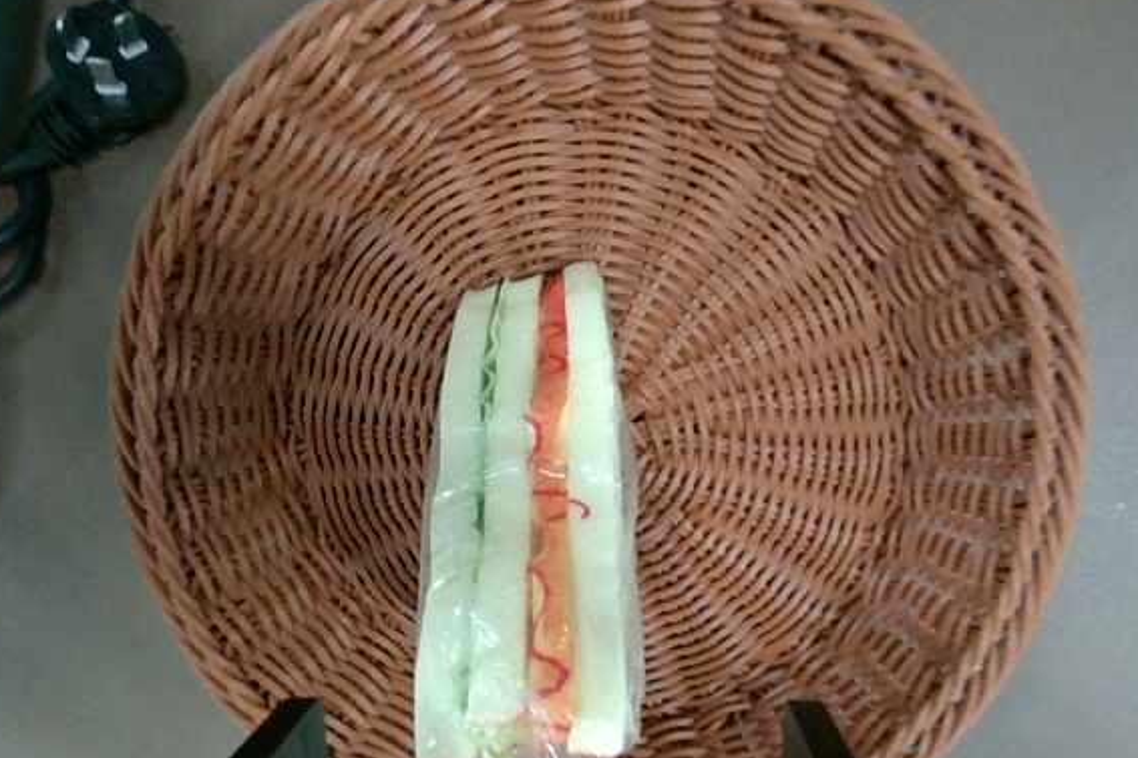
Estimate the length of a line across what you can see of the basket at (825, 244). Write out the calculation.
Physical span ~ 28.9 cm
Edge pixels: (115, 428), (1084, 428)
Span in the image = 1084 - 115 = 969 px
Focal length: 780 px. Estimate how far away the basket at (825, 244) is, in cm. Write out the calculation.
Distance from the camera = focal length * physical span / span in the image = 780 * 28.9 / 969 = 23.3 cm
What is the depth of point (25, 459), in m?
0.304
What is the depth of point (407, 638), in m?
0.290
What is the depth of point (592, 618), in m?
0.187
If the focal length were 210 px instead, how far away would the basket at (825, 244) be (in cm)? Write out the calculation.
Distance from the camera = focal length * physical span / span in the image = 210 * 28.9 / 969 = 6.3 cm
